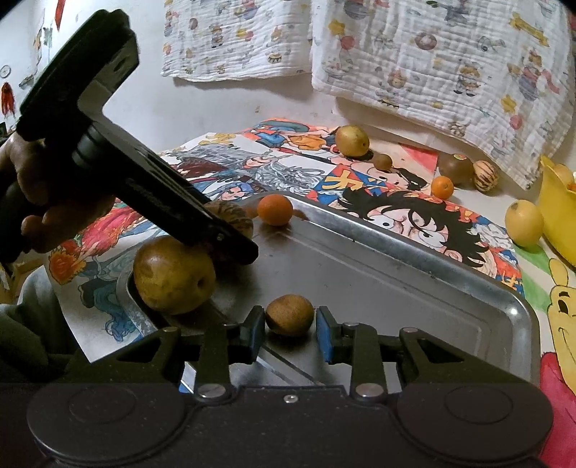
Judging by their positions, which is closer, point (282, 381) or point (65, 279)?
point (282, 381)

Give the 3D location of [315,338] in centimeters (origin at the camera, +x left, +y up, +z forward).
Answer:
(-1.6, -5.8, 16.6)

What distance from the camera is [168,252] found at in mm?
147

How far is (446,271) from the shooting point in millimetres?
204

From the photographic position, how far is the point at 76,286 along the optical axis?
183 mm

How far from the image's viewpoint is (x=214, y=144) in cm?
40.9

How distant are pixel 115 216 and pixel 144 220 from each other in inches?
1.90

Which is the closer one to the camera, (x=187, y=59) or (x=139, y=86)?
(x=187, y=59)

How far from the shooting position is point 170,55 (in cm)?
57.7

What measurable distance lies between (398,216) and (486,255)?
0.113 meters

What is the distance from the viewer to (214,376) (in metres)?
0.062

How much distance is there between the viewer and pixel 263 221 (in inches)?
10.53

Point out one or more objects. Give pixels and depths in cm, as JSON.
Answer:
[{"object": "big yellow-brown fruit", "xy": [174, 275], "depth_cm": 14.4}]

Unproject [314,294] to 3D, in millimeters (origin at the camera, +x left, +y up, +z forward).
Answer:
(-18, -34, 195)

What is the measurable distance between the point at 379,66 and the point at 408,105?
8.2 centimetres

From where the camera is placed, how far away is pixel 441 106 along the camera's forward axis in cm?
34.6

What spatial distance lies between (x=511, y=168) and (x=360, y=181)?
27.3 centimetres

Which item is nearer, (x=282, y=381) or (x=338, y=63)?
(x=282, y=381)
